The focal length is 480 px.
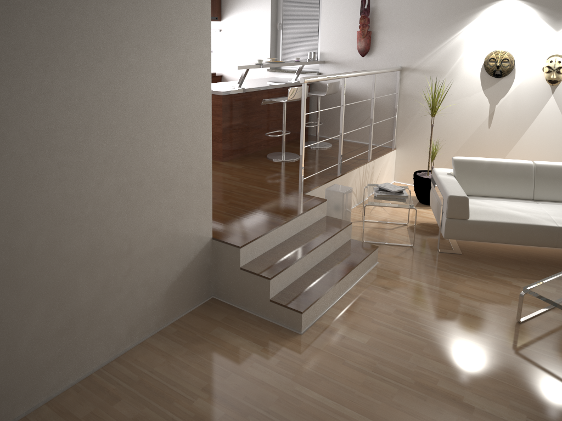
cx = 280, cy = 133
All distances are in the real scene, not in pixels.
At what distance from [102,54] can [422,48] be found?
4.32 m

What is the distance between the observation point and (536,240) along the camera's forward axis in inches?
155

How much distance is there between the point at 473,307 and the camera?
3381 millimetres

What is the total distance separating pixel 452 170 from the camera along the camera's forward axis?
475 cm

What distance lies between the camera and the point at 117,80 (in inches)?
99.9

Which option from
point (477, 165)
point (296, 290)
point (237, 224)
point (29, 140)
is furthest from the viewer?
point (477, 165)

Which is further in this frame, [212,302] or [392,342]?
[212,302]

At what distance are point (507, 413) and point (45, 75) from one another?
9.20ft

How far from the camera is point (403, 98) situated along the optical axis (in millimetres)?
6054

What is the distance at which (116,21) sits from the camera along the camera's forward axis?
249cm

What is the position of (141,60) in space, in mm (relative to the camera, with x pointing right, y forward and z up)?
(-768, 2652, 407)

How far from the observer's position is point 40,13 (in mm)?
2153

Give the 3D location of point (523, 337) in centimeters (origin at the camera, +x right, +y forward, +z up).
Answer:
(154, 306, -130)

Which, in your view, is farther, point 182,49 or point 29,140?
point 182,49

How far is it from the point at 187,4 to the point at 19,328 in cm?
193

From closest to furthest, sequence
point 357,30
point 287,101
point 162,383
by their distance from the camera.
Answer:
1. point 162,383
2. point 287,101
3. point 357,30

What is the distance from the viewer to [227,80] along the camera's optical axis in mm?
7630

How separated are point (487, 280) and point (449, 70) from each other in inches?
107

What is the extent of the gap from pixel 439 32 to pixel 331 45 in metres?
1.45

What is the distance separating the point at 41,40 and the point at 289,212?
7.57 feet

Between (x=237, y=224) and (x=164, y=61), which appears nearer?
(x=164, y=61)

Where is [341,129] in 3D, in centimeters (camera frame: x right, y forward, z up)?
(61, 487, 5)

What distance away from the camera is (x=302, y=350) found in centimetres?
288
